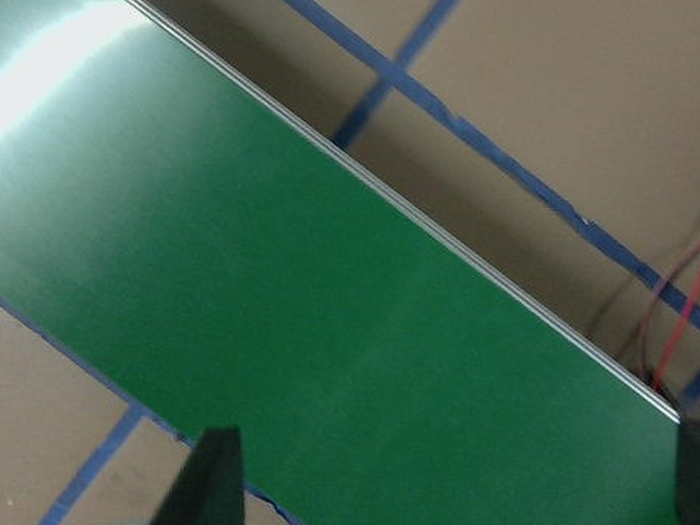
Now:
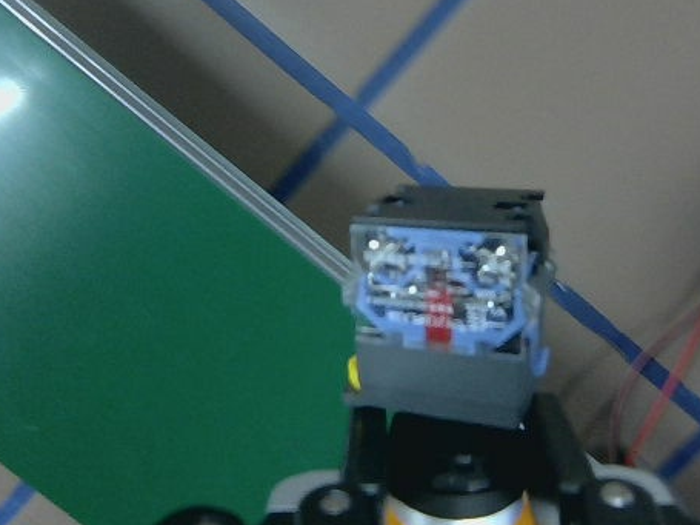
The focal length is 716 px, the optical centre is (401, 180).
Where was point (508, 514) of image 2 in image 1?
moved
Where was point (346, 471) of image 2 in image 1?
on the gripper
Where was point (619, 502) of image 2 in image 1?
on the gripper
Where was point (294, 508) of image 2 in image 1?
on the gripper
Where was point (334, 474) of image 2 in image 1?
on the gripper
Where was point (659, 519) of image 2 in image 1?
on the gripper
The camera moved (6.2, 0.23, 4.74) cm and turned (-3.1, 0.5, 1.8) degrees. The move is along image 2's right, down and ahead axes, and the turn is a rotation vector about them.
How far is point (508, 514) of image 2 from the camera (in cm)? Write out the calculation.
Same point in image 1: it moved, so can't triangulate
Depth by eye ≈ 13.4 cm
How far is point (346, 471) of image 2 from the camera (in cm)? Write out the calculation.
Same point in image 1: it moves with the camera, so can't triangulate
Depth by eye ≈ 12.5 cm
